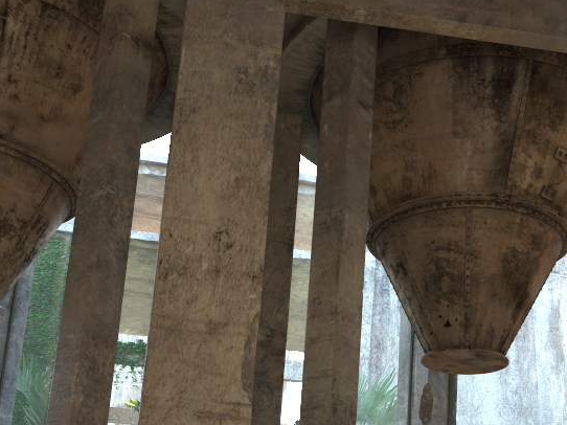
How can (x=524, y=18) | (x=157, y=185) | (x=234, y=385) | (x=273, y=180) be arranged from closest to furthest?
1. (x=234, y=385)
2. (x=524, y=18)
3. (x=273, y=180)
4. (x=157, y=185)

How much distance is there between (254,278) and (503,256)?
3.56m

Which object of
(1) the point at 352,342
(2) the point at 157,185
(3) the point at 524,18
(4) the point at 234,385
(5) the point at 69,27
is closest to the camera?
(4) the point at 234,385

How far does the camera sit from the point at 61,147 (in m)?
8.40

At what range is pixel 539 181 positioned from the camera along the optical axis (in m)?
8.36

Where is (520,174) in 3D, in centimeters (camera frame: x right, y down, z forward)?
(209, -32, 830)

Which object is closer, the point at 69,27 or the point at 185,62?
the point at 185,62

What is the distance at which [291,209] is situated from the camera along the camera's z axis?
959 cm

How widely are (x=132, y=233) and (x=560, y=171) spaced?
3864cm

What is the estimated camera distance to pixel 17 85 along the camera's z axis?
8.07 meters

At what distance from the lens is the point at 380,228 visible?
8.89m

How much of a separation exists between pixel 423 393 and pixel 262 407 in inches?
118

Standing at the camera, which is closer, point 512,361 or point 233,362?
point 233,362

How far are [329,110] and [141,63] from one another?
155 centimetres

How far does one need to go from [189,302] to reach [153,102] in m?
4.65

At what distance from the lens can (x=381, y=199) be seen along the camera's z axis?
28.9 feet

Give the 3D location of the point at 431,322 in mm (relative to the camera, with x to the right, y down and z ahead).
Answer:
(1371, 1009, 8472)

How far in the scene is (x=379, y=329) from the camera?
4913cm

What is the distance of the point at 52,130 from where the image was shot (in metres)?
8.30

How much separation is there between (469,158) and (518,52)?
95 cm

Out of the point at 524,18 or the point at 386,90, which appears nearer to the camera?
the point at 524,18

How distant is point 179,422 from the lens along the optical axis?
16.6 feet

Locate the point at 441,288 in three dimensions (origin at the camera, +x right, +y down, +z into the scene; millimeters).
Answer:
(1443, 684, 8388)
